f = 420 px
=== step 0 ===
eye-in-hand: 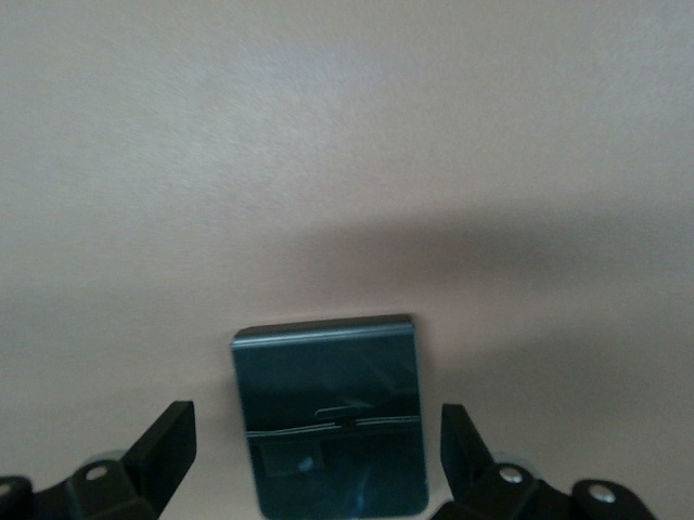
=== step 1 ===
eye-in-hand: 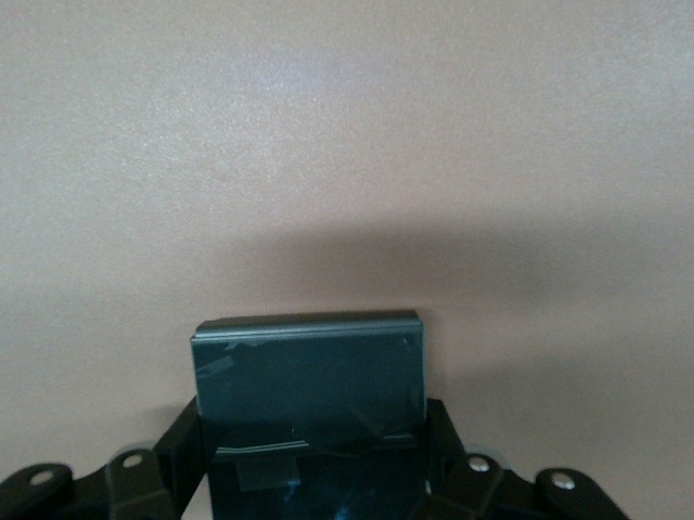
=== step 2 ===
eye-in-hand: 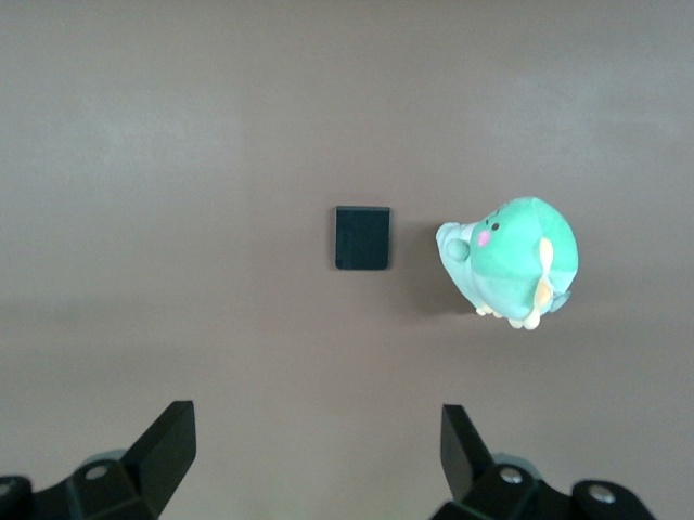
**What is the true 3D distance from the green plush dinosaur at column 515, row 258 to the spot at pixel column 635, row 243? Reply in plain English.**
Between the green plush dinosaur at column 515, row 258 and the spot at pixel column 635, row 243, the distance is 301 mm.

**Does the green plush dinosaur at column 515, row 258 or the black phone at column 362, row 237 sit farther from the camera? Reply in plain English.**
Comparing the green plush dinosaur at column 515, row 258 with the black phone at column 362, row 237, the object at greater depth is the black phone.

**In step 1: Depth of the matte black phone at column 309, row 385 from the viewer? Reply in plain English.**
The depth of the matte black phone at column 309, row 385 is 129 mm.

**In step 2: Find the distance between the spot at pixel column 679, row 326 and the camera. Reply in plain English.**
Looking through the camera, the spot at pixel column 679, row 326 is about 601 mm away.

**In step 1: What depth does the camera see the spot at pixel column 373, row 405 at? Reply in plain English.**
The spot at pixel column 373, row 405 lies at roughly 131 mm from the camera.

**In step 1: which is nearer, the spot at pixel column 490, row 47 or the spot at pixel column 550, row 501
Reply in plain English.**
Comparing the spot at pixel column 490, row 47 and the spot at pixel column 550, row 501, the smaller distance from the camera belongs to the spot at pixel column 550, row 501.

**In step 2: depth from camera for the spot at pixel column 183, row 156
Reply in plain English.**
The camera is separated from the spot at pixel column 183, row 156 by 548 mm.

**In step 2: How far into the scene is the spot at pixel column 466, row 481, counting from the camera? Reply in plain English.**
The spot at pixel column 466, row 481 sits 118 mm from the camera.

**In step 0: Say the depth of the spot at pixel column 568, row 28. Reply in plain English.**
Measured from the camera, the spot at pixel column 568, row 28 is 155 mm away.

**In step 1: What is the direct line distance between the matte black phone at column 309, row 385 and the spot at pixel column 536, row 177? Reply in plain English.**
distance from the matte black phone at column 309, row 385 to the spot at pixel column 536, row 177 is roughly 99 mm

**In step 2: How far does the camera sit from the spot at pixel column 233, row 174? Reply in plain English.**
The distance between the lens and the spot at pixel column 233, row 174 is 553 mm.

